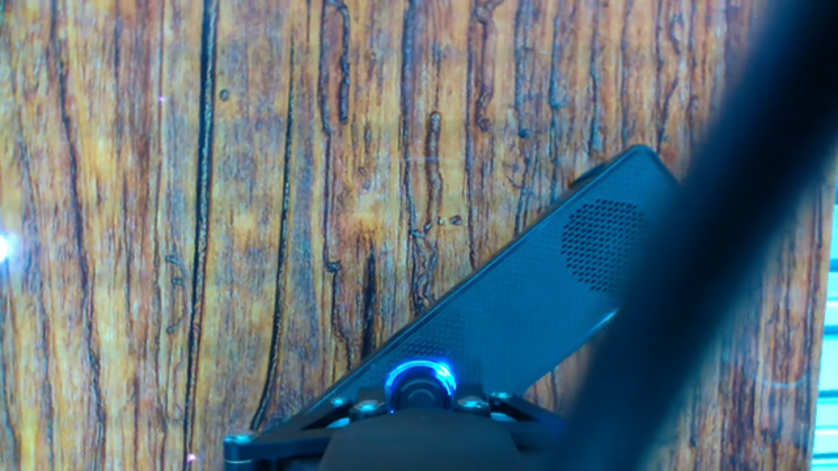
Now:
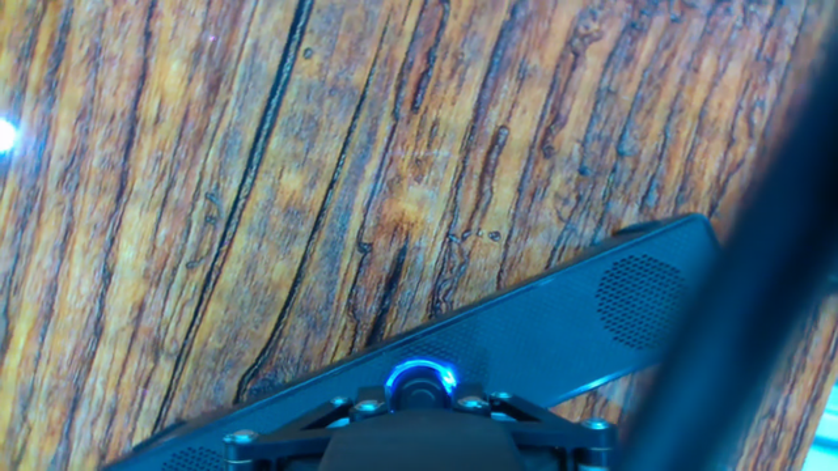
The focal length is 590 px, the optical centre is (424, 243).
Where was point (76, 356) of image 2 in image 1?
[87, 446]
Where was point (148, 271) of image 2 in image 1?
[132, 346]
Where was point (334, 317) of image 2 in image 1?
[323, 341]
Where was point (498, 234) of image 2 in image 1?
[458, 218]
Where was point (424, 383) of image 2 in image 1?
[422, 383]
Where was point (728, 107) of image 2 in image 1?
[647, 32]
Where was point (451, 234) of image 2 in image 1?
[413, 231]
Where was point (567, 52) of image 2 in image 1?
[475, 23]
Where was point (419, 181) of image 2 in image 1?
[368, 187]
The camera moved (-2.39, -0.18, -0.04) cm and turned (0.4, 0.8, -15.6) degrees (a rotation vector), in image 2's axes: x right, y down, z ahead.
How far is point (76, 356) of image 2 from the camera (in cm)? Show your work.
Same point in image 1: (87, 446)
Lens distortion: small
With the camera's turn undone = (87, 446) rotated by (-0.4, -0.8, 15.6) degrees = (32, 352)
Shift in x = 32 - 76 = -44 px
Pixels from centre = 32 - 424 = -392 px
Depth = (focal length × move right - pixels from centre × move ahead) / shift = (590 × (-2.39) - (-392) × (-0.04)) / (-44) = (-1410.1 - 15.68) / (-44) = -1425.78 / (-44) = 32.4 cm
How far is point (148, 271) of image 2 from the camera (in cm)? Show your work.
Same point in image 1: (132, 346)
Lens distortion: small
With the camera's turn undone = (132, 346) rotated by (-0.4, -0.8, 15.6) degrees = (104, 267)
Shift in x = 104 - 148 = -44 px
Pixels from centre = 104 - 424 = -320 px
Depth = (focal length × move right - pixels from centre × move ahead) / shift = (590 × (-2.39) - (-320) × (-0.04)) / (-44) = (-1410.1 - 12.8) / (-44) = -1422.9 / (-44) = 32.3 cm
